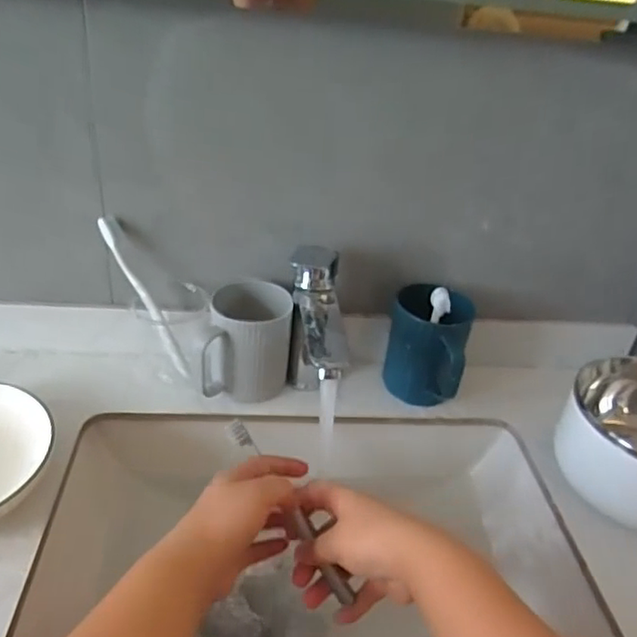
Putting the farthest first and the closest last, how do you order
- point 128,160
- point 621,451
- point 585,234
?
1. point 585,234
2. point 128,160
3. point 621,451

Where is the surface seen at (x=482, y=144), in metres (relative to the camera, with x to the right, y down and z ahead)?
(0.176, -0.187, 0.638)

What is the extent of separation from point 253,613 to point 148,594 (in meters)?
0.176

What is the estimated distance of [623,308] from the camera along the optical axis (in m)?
0.712

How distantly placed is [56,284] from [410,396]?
1.302ft

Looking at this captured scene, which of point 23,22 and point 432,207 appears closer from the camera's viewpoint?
point 23,22

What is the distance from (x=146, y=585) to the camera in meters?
0.376

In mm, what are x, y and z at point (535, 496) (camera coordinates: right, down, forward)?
(208, 171, 569)

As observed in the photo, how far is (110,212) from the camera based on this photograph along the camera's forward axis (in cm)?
58.3

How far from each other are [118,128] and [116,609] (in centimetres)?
42.0

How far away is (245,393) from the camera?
0.602 m

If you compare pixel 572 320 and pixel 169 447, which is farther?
pixel 572 320

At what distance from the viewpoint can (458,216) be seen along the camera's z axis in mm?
669

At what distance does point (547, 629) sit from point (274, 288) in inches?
15.57

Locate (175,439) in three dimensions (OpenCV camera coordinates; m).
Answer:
(-0.154, 0.131, 0.641)

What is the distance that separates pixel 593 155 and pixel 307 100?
31.5 centimetres

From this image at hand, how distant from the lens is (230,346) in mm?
575

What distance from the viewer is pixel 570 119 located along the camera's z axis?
0.601m

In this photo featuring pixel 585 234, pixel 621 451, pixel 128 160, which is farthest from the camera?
pixel 585 234

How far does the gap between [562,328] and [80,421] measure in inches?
21.59

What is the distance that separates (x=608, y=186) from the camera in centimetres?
63.9

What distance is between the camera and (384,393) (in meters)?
0.649

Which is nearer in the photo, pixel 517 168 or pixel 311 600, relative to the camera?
pixel 311 600
